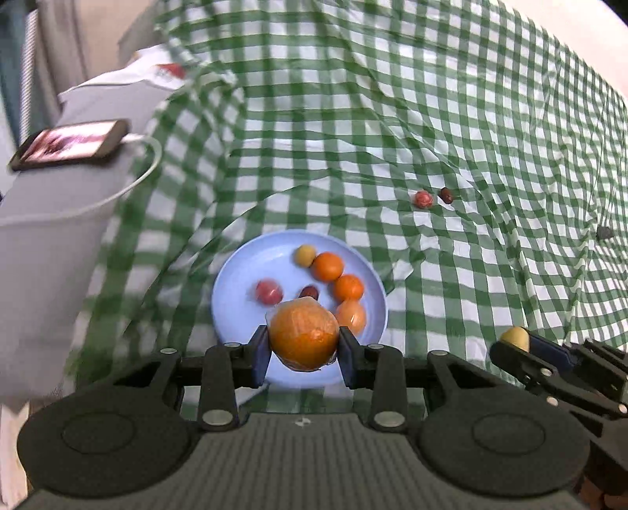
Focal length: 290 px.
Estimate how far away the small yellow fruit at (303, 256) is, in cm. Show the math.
Actual span ~ 2.9 cm
Edge pixels: (298, 265), (310, 245)
Apparent span = sqrt((310 - 298)**2 + (265 - 245)**2) = 23 px
Distance = focal length * actual span / apparent span = 290 * 2.9 / 23 = 36.6 cm
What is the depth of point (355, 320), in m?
0.312
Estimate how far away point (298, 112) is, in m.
0.546
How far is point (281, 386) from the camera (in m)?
0.279
